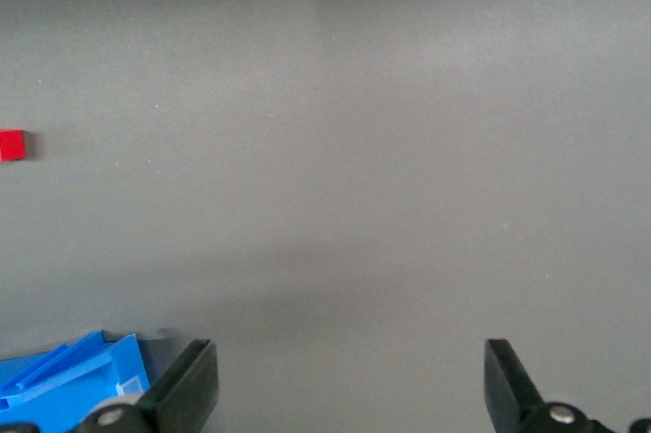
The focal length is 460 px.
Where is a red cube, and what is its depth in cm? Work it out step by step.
Pixel: (7, 143)
Opposite edges: (8, 130), (8, 161)
Apparent size = 161 - 130 = 31 px
Actual size ≈ 3.8 cm
Depth = focal length · actual size / apparent size = 460 · 3.8 / 31 = 56.4 cm
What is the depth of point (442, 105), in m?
0.544
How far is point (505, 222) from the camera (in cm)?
56.7
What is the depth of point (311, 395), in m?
0.623
